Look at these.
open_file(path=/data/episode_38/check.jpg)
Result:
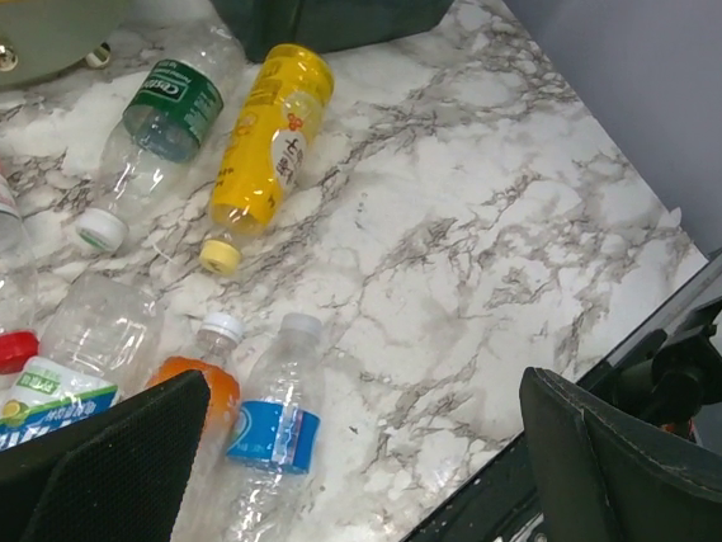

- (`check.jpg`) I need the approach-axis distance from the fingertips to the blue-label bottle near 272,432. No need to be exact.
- about 95 mm
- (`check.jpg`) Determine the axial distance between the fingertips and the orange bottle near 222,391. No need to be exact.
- about 118 mm
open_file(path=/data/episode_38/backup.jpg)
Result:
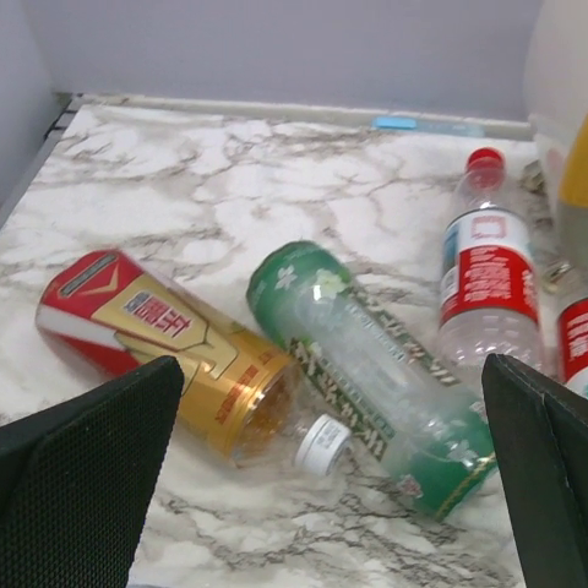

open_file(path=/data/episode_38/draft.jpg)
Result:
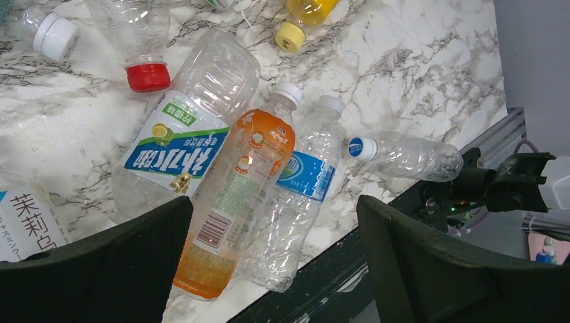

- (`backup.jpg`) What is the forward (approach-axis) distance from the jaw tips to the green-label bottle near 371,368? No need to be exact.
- about 71 mm
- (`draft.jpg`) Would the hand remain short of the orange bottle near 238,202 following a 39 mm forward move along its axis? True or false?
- true
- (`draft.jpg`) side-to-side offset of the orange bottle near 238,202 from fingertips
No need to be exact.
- 36 mm to the left
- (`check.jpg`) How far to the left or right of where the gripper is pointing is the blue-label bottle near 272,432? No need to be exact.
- 71 mm to the left
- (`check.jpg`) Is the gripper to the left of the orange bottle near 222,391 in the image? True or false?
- false
